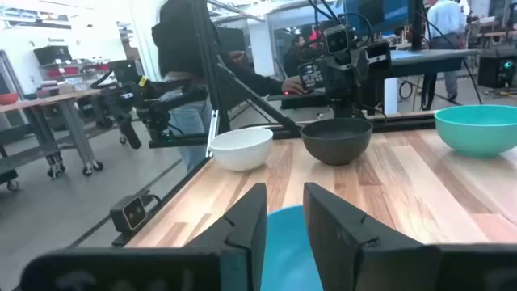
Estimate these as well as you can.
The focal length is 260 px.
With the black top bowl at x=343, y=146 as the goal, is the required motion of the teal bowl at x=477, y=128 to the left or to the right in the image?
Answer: Left.
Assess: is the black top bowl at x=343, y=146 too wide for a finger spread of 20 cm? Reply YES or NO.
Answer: NO.
